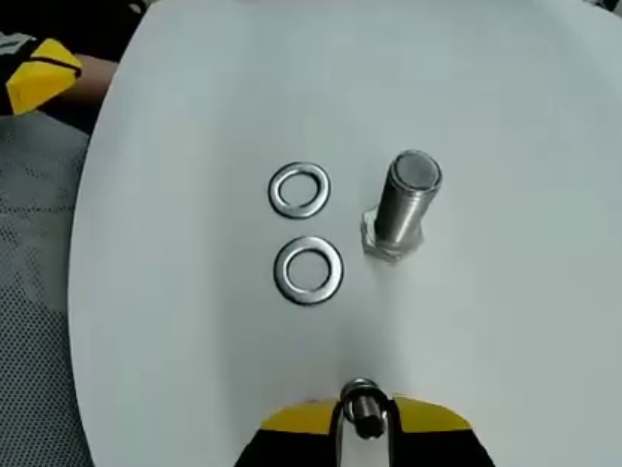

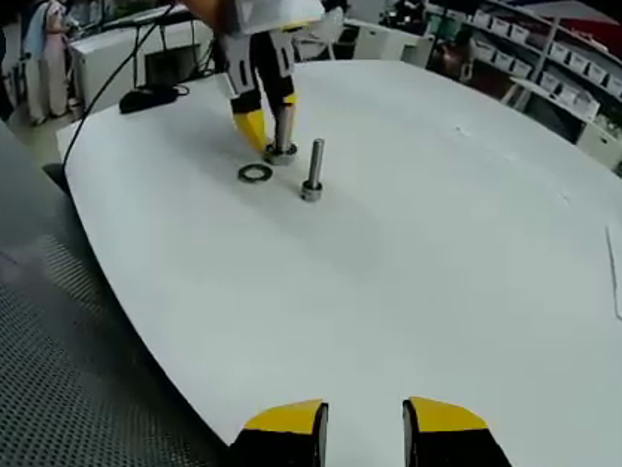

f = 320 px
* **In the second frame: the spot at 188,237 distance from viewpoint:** 0.252 meters
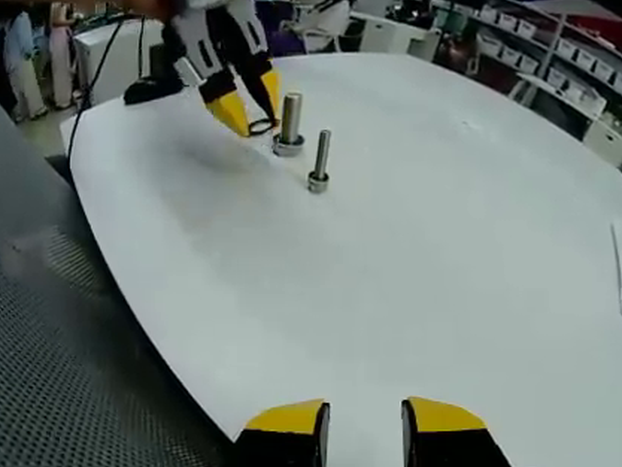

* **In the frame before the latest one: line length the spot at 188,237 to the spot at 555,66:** 5.277 meters
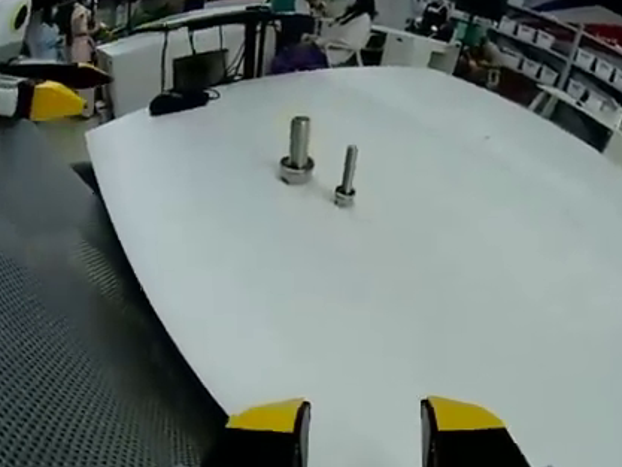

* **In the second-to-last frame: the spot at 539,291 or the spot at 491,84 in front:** the spot at 539,291
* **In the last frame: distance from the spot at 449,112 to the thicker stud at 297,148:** 0.455 meters
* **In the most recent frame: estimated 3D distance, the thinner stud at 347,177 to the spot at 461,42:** 4.003 meters
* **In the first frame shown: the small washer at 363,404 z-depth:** 0.112 meters
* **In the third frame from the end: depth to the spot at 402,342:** 0.196 meters
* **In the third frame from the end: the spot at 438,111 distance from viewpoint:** 0.614 meters
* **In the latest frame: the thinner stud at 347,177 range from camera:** 0.284 meters
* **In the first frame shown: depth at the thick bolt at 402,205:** 0.113 meters
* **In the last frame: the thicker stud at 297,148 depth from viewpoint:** 0.315 meters
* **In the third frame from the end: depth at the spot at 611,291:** 0.252 meters
